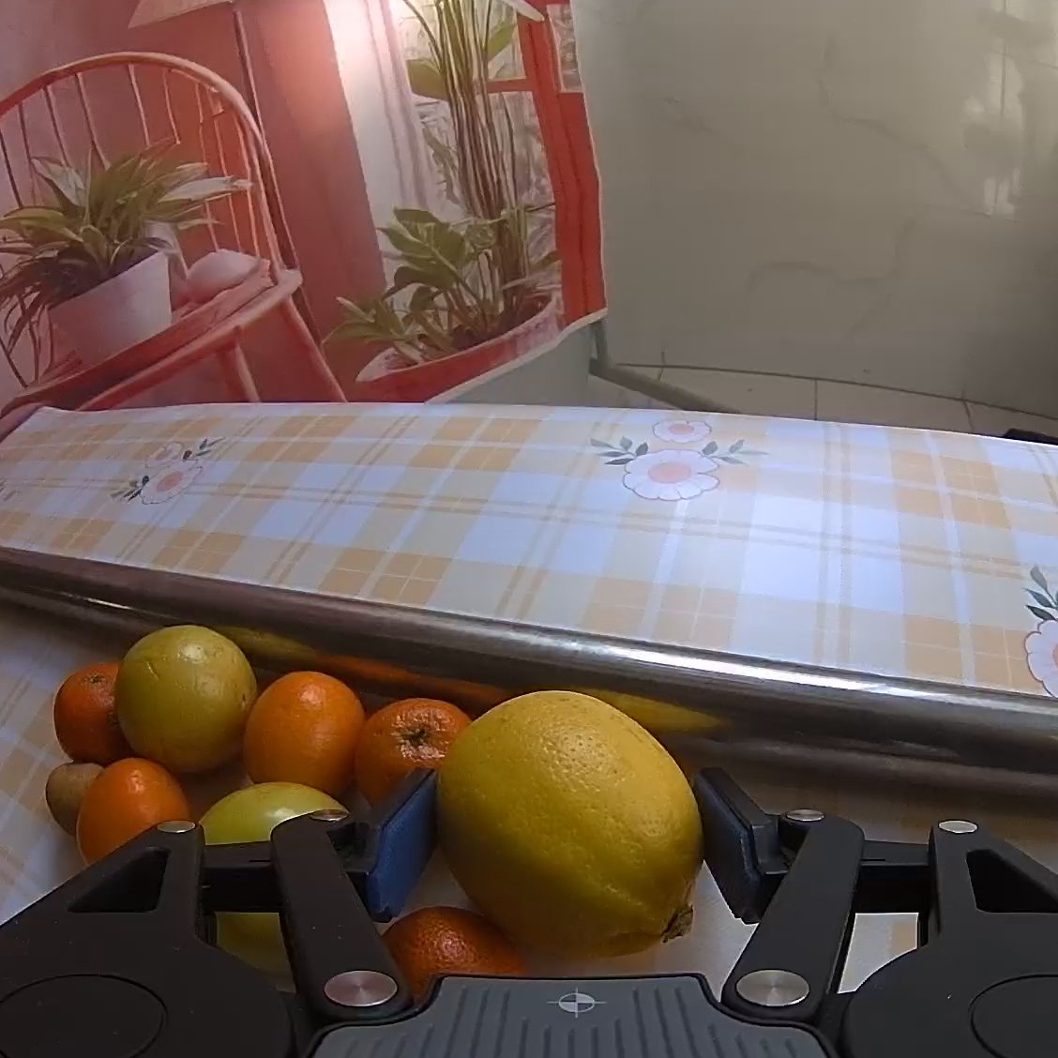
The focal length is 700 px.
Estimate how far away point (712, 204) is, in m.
1.024
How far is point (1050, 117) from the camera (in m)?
0.705
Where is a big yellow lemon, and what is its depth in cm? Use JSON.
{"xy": [573, 823], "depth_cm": 11.2}
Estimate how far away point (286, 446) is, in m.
0.344
